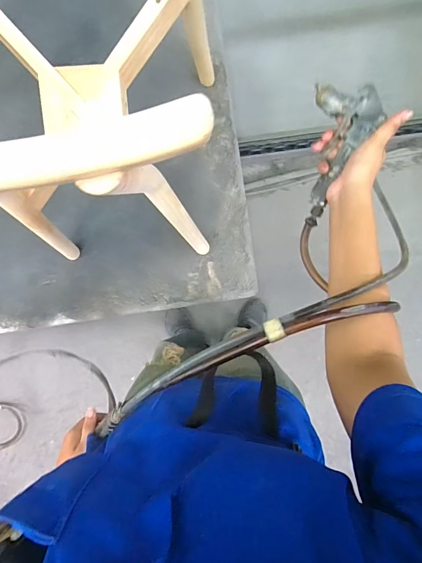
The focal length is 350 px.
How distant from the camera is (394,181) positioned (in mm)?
1295

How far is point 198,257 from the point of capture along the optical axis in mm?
973

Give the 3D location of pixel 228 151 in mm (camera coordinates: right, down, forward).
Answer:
(49, -357, 963)

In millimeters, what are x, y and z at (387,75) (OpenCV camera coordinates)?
(659, -770, 1314)

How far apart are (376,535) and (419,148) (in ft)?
4.595

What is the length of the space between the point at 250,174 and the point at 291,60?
48.1cm

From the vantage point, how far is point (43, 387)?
1393 millimetres

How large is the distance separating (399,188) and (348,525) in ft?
4.427

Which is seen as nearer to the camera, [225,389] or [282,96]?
[225,389]

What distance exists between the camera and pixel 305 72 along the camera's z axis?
1381 millimetres

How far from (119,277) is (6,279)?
0.298 m

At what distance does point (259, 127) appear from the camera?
4.824 ft

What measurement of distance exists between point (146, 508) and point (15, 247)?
2.860 ft

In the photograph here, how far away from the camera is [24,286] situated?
37.19 inches

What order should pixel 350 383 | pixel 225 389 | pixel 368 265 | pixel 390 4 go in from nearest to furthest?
pixel 350 383 → pixel 368 265 → pixel 225 389 → pixel 390 4

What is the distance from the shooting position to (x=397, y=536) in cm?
18.0

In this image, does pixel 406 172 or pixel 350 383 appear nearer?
pixel 350 383

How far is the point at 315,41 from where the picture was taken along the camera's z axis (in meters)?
1.329

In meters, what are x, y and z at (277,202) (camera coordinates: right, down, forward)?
(0.252, -0.300, 1.343)

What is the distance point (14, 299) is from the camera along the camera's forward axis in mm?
946

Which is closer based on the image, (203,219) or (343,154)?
(343,154)

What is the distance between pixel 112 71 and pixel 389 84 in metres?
1.188

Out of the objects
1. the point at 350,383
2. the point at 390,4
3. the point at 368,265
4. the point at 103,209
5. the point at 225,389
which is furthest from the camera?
the point at 390,4
